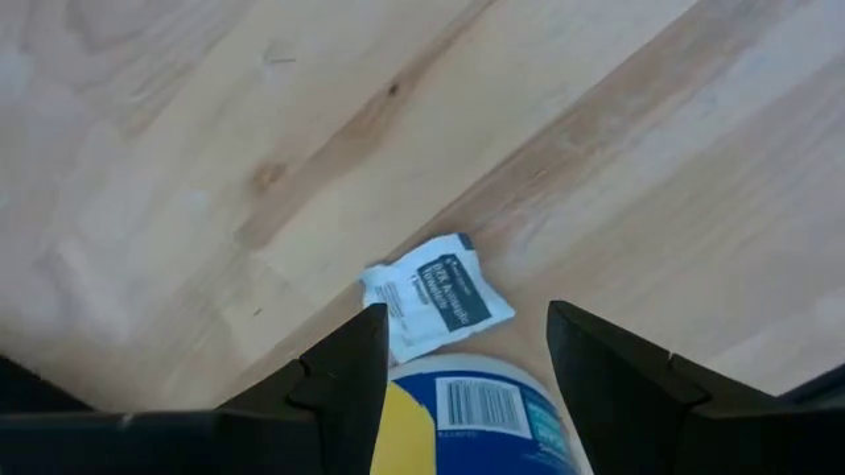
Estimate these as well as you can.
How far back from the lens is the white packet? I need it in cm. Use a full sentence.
From the lens, the white packet is about 17.7 centimetres away.
